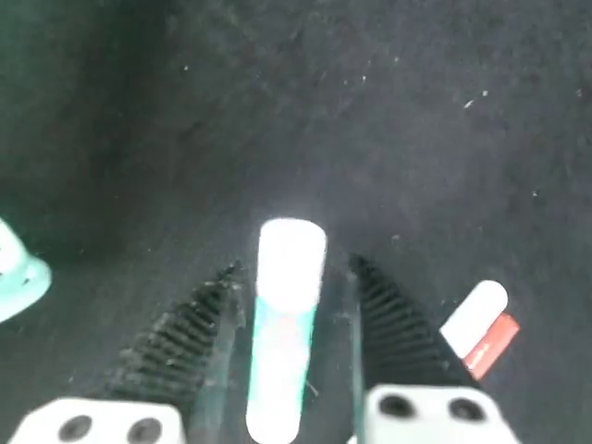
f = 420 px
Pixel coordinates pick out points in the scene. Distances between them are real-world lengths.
**What's the distance between the spot at pixel x=496, y=166 and the spot at pixel x=246, y=405?**
12.2 cm

**Measure the straight-line distance from the white-and-teal pen @ x=277, y=356 to the spot at pixel x=212, y=368.**
4.6 cm

**what's the gap in depth from the spot at pixel x=496, y=166 to the spot at pixel x=246, y=405**
2.3 cm

**how about the white-and-teal pen @ x=277, y=356, is it farther than 30 cm from the camera
Write 1 for yes and 0 for no.**
0

